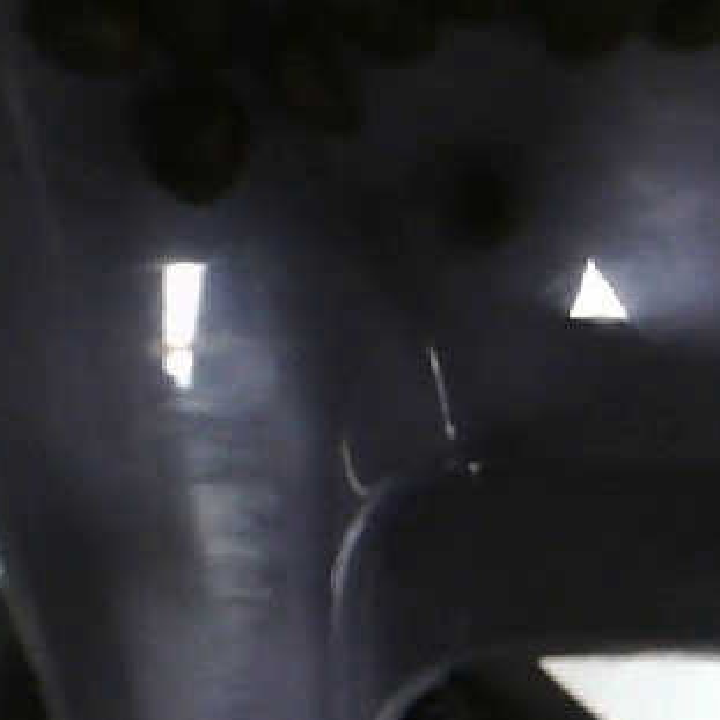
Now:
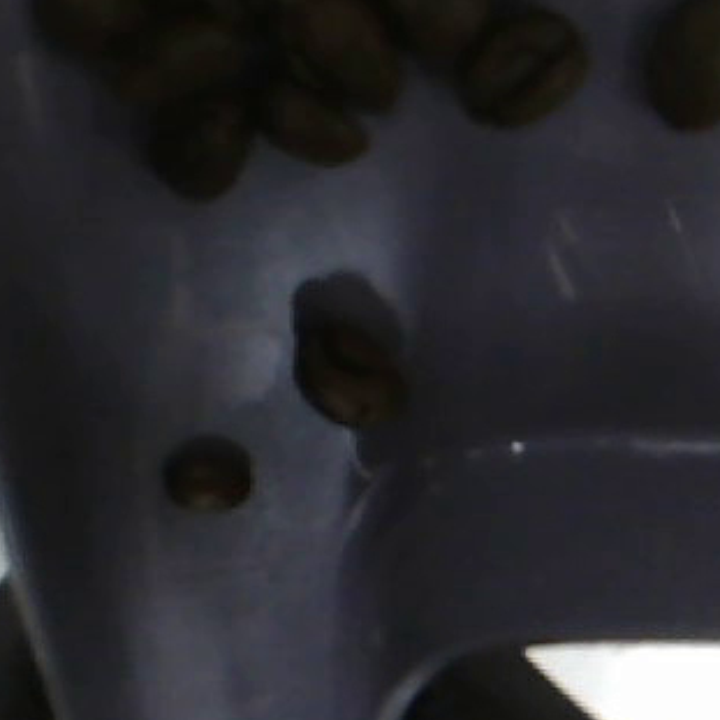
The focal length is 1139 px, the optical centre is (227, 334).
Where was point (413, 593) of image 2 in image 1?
on the gripper
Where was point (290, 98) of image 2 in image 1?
moved
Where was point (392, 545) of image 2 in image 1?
moved
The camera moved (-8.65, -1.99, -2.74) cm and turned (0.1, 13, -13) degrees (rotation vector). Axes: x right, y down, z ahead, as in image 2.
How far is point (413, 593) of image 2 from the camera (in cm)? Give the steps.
In image 1: it moves with the camera, so can't triangulate
Depth ≈ 10.8 cm
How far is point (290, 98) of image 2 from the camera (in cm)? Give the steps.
In image 1: it moved, so can't triangulate
Depth ≈ 10.6 cm
